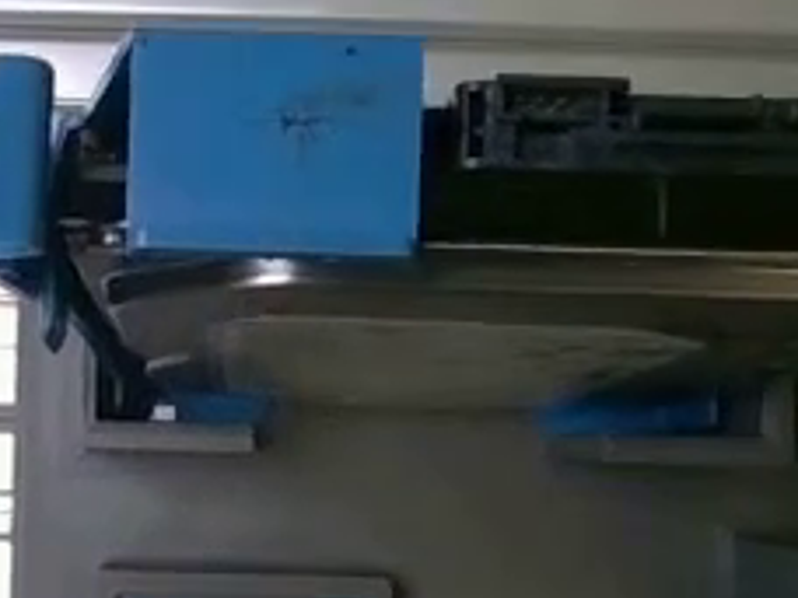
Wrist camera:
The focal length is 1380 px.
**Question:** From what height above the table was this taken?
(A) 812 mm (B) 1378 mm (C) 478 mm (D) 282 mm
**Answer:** D

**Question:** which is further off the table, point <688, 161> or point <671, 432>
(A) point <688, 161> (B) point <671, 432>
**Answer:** A

